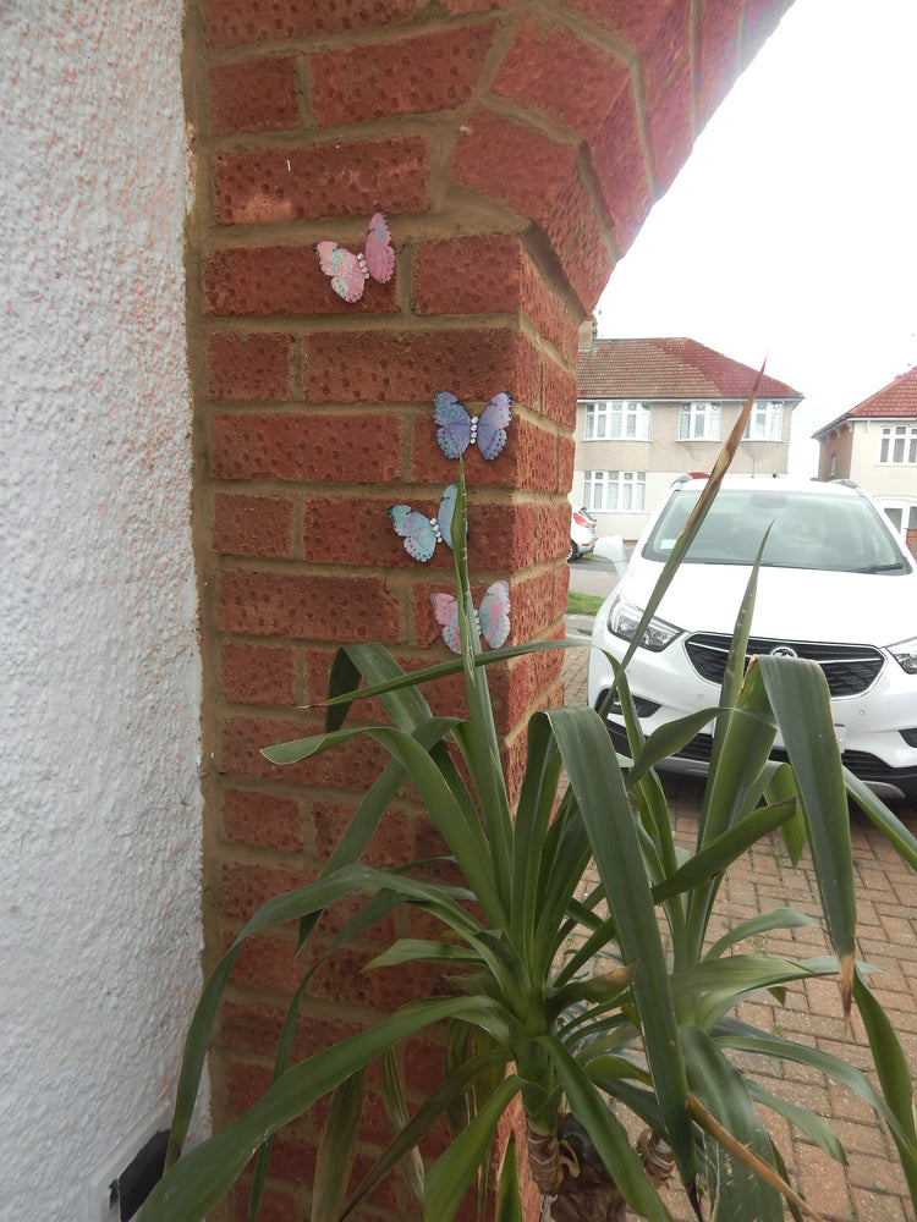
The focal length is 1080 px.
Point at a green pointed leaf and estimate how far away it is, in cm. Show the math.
Location: (627, 909)
Endpoints: (580, 708), (693, 1177)
Apparent size = √((693 - 580)² + (1177 - 708)²) = 482 px
Real size ≈ 44.4 cm
Distance = focal length × real size / apparent size = 1080 × 44.4 / 482 = 99.5 cm
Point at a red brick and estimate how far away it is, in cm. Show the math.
Location: (421, 369)
Endpoints: (303, 372), (538, 367)
Apparent size = √((538 - 303)² + (372 - 367)²) = 235 px
Real size ≈ 23.3 cm
Distance = focal length × real size / apparent size = 1080 × 23.3 / 235 = 107.1 cm
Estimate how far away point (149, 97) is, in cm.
106.3
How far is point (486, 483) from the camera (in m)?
1.073
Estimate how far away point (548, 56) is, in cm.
105.5
